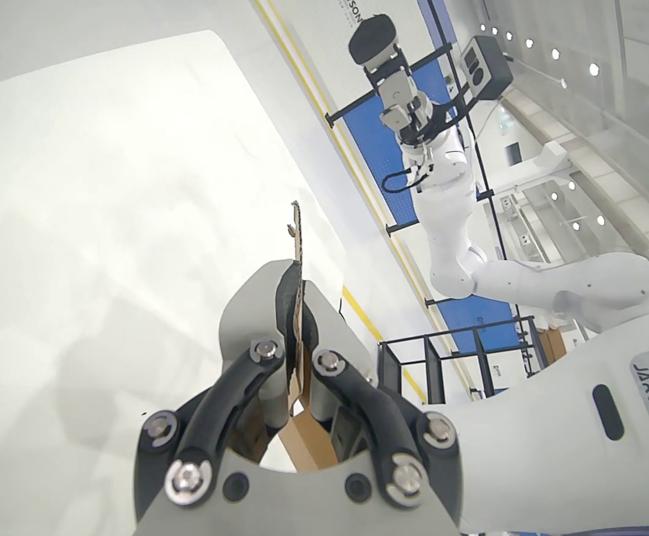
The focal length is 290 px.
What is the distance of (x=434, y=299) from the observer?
3886 millimetres

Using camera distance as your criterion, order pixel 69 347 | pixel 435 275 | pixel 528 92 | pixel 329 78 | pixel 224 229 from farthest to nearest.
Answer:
pixel 528 92, pixel 329 78, pixel 435 275, pixel 224 229, pixel 69 347

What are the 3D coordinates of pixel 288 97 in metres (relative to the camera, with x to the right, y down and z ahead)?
(-0.292, -1.373, 2.347)

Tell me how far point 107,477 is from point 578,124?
22.437 ft

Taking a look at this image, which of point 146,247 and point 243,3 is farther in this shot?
point 243,3

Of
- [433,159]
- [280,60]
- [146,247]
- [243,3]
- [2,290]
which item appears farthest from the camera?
[280,60]

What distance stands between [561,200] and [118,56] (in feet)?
21.192

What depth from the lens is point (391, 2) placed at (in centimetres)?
228.5

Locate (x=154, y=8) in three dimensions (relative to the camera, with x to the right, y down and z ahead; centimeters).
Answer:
(-80.0, -123.8, 127.5)

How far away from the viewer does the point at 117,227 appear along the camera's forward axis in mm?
277

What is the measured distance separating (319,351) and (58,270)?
10.27 inches

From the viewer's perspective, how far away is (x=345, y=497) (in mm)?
54

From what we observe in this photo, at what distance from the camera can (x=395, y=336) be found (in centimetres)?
283.4

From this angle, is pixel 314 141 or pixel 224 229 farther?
pixel 314 141

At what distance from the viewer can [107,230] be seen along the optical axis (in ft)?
0.878

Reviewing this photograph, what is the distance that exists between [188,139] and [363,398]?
446 millimetres

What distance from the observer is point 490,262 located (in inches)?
26.22

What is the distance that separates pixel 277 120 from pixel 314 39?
1102 millimetres

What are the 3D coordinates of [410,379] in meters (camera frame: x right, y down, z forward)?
(0.839, 1.086, 2.794)

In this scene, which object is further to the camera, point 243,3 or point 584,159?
point 584,159

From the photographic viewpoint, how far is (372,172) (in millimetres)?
3159

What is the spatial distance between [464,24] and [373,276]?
4.790 metres

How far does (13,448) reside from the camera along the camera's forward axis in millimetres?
158
